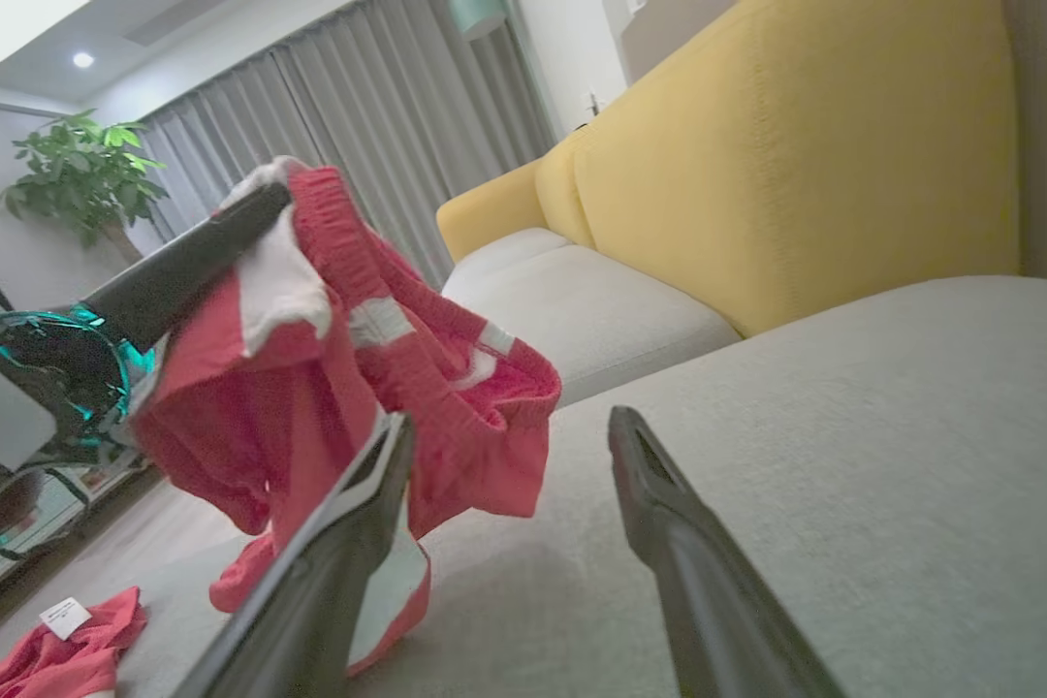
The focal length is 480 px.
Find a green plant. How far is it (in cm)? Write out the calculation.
Location: (81, 161)
Edges: (24, 161), (159, 198)
Apparent size = √((159 − 24)² + (198 − 161)²) = 140 px
True size ≈ 73.4 cm
Depth = focal length × true size ÷ apparent size = 480 × 73.4 ÷ 140 = 251.7 cm
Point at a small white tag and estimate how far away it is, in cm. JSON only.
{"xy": [65, 616], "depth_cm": 38.7}
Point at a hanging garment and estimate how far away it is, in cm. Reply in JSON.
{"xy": [427, 387], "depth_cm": 19.7}
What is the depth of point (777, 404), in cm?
33.4
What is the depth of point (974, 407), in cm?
26.0
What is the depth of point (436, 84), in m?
3.226
